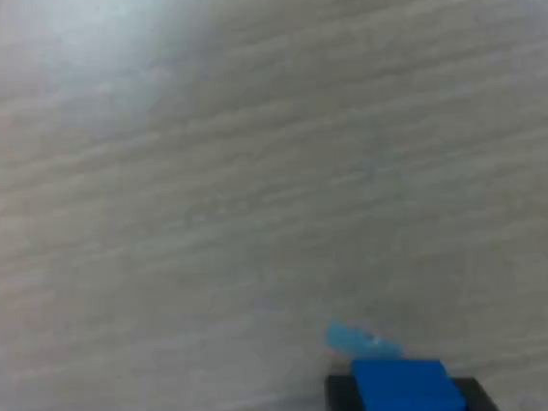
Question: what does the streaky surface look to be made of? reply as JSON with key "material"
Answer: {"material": "wood or wood-look laminate"}

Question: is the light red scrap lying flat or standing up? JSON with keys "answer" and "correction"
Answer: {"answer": null, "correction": "no red scrap in view, the small scrap is light blue"}

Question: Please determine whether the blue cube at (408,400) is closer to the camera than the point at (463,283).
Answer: Yes.

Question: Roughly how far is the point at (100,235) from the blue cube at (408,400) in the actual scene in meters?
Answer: 0.096

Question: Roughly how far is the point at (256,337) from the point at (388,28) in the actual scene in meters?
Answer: 0.095

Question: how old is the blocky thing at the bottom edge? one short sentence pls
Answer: Can't tell its age from a photo.

